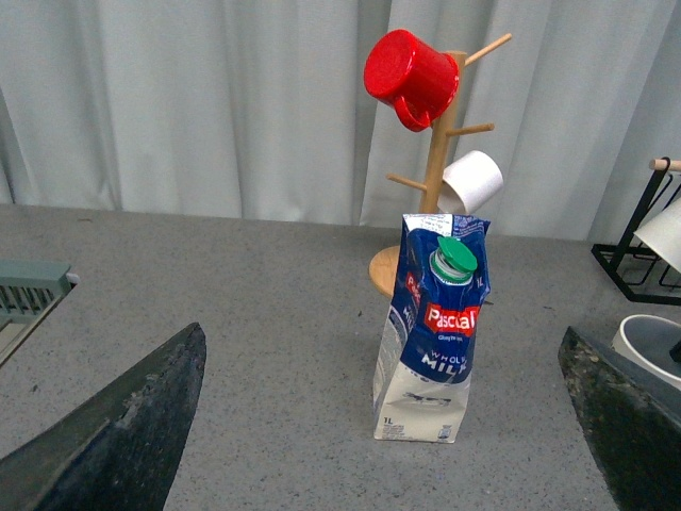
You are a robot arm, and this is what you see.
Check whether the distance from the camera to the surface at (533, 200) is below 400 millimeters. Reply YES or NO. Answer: NO
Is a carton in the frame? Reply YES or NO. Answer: YES
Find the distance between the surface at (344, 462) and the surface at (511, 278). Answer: roughly 379 millimeters
